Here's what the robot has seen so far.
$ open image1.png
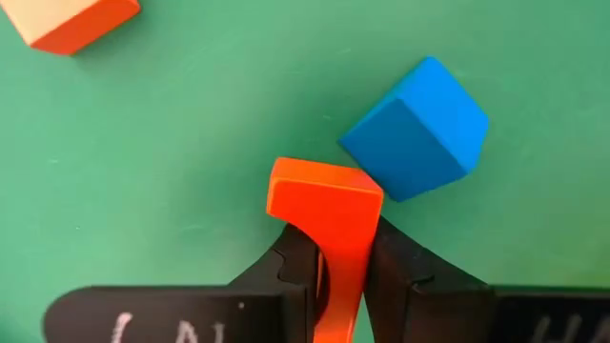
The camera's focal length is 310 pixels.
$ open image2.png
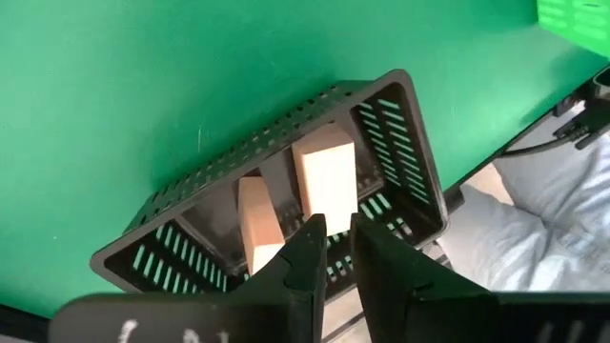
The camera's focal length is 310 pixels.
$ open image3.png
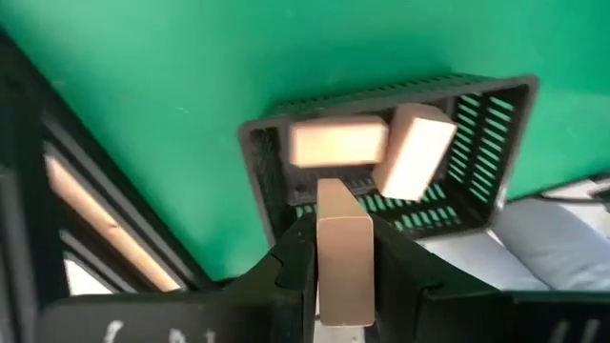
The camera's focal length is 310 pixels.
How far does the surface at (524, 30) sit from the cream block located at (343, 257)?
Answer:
approx. 200 millimetres
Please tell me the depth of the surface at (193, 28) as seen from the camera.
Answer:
approx. 159 millimetres
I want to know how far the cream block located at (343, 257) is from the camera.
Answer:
approx. 80 millimetres
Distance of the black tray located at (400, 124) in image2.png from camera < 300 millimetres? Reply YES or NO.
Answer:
YES
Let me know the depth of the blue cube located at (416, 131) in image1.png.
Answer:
approx. 81 millimetres
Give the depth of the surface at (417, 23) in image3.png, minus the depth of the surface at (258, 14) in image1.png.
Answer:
85 millimetres
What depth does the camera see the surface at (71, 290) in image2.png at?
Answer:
approx. 183 millimetres
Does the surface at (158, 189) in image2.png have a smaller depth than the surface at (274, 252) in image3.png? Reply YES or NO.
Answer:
NO
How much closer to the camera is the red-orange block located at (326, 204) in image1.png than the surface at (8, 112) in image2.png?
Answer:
53 millimetres
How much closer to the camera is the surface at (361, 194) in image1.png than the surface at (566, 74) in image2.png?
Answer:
151 millimetres
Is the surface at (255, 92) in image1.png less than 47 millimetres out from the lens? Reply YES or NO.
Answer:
NO
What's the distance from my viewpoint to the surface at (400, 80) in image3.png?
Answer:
approx. 198 millimetres
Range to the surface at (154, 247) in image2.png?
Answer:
approx. 156 millimetres
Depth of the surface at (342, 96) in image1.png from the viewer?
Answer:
approx. 98 millimetres
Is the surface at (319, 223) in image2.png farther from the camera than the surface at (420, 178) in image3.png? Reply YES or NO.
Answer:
NO
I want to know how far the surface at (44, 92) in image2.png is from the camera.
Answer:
approx. 130 millimetres
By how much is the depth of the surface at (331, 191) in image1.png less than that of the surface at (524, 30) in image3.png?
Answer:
113 millimetres
